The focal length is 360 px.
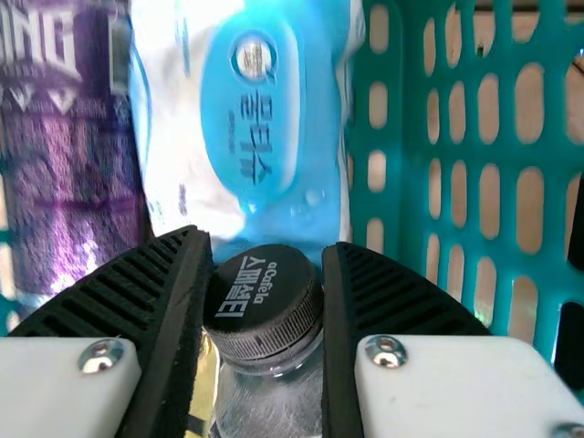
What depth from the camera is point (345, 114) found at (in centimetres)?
15.5

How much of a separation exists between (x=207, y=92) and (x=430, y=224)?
129mm

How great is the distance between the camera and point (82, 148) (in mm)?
142

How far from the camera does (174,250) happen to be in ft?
0.377

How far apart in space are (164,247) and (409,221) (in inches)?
5.45

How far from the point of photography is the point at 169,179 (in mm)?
161

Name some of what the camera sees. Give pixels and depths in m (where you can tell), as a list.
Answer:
- wet tissue pack (260, 119): 0.154 m
- gold tin (204, 390): 0.168 m
- black-capped clear bottle (264, 306)
- purple can (68, 164): 0.141 m

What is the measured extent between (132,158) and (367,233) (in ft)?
0.424

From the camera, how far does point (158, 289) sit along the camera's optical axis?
0.094 m

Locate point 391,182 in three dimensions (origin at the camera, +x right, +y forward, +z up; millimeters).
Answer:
(56, 200, 17)

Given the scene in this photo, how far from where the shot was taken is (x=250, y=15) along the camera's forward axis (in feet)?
0.472

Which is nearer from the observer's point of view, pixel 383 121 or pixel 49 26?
pixel 49 26

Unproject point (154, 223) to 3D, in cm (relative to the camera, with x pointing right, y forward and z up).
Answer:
(-6.4, 16.6, -0.5)

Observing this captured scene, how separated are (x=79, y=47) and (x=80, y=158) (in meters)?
0.043

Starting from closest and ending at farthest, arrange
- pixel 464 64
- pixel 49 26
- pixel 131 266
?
pixel 131 266 < pixel 49 26 < pixel 464 64

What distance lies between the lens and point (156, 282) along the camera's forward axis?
0.326ft

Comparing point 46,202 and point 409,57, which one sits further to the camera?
point 409,57

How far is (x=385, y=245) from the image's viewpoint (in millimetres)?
207
